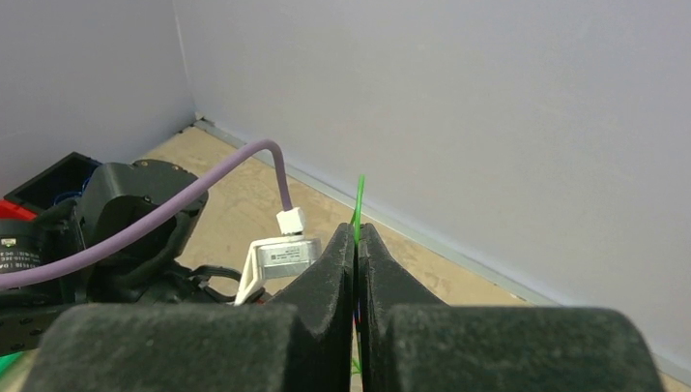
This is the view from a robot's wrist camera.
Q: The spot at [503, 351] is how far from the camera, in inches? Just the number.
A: 1.2
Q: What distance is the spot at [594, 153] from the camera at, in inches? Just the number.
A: 19.4
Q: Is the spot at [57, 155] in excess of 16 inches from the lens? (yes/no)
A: Yes.
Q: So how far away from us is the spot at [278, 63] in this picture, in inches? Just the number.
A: 27.7
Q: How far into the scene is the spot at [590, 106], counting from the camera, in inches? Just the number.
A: 18.4
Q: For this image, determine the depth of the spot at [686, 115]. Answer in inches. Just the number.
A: 16.5
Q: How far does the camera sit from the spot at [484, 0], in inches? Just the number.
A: 18.4
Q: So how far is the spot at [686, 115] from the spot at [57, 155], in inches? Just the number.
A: 35.2
